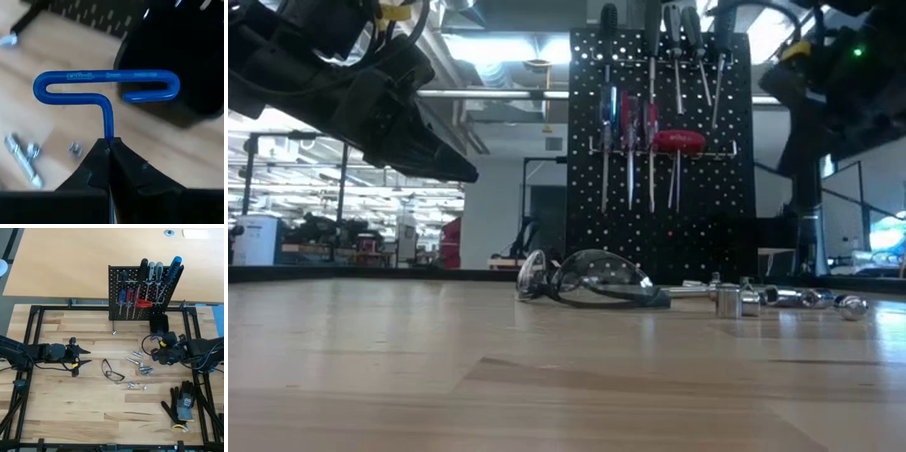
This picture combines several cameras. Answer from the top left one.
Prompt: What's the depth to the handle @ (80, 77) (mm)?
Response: 100 millimetres

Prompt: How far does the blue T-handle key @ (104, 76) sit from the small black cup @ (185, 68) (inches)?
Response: 5.3 inches

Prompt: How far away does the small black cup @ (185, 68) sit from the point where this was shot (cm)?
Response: 21.0 centimetres

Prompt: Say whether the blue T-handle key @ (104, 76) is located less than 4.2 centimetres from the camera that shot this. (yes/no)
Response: No

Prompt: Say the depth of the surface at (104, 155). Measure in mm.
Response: 77 millimetres

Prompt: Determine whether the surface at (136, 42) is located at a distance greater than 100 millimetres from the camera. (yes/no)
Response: Yes

